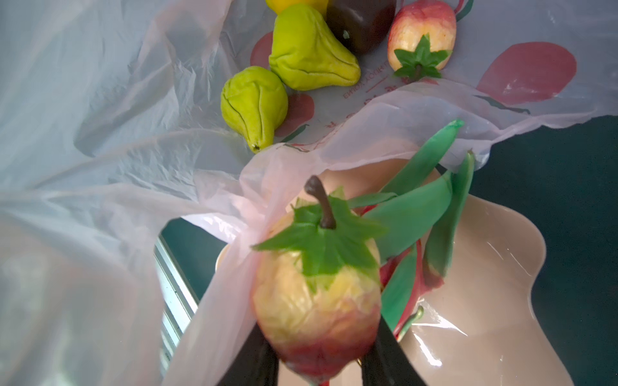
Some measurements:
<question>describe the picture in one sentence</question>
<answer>A dark gripper holds a red and yellow artificial fruit with a leafy green top above a pale peach dish, beside an open translucent plastic bag with more fake fruit on it.</answer>
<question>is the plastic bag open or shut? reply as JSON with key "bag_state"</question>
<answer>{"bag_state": "open"}</answer>
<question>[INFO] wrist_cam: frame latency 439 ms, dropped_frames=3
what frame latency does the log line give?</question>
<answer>439 ms</answer>
<question>How far does the dark fruit near (361, 20) lie from the point of view of this shot, in centimetres?</question>
<answer>The camera is 20.1 centimetres from the dark fruit near (361, 20).</answer>
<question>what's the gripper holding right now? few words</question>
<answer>a red and yellow fake fruit with green leaves</answer>
